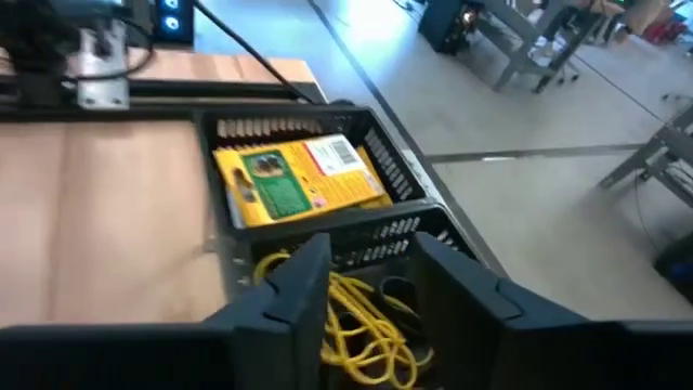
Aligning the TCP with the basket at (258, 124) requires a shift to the left.
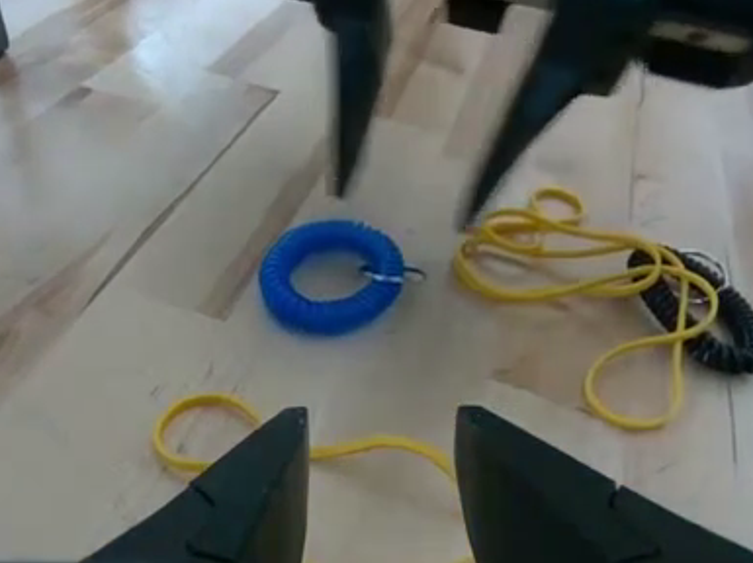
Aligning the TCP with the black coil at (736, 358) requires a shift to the right.
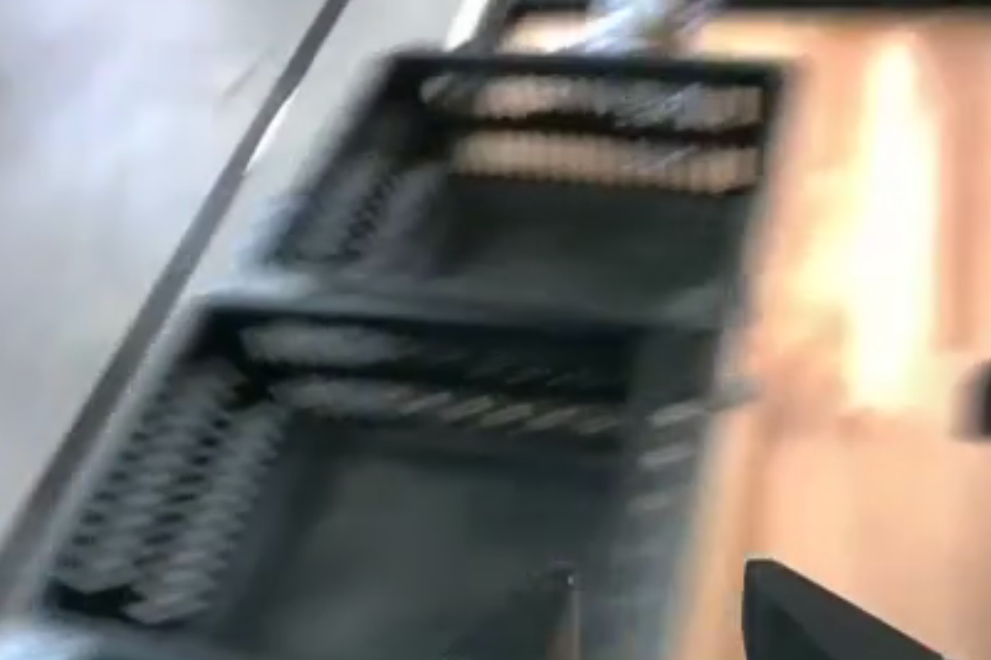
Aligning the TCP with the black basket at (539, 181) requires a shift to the left.
